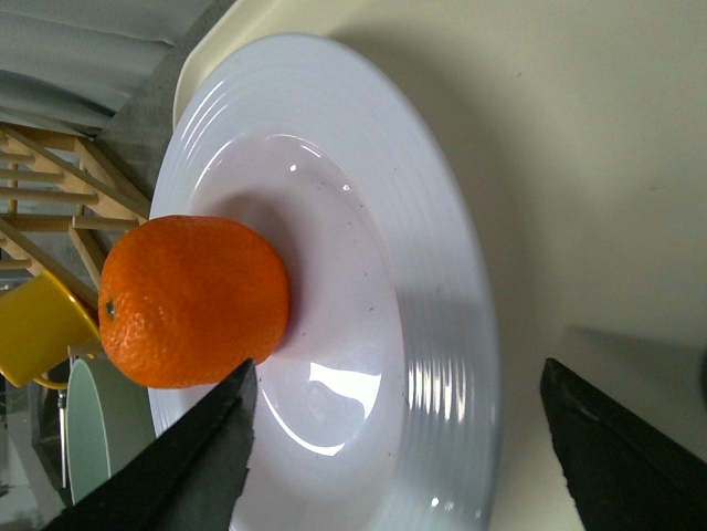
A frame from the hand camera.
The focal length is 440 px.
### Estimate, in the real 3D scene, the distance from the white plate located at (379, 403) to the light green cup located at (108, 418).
198 millimetres

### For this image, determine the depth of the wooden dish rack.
404 millimetres

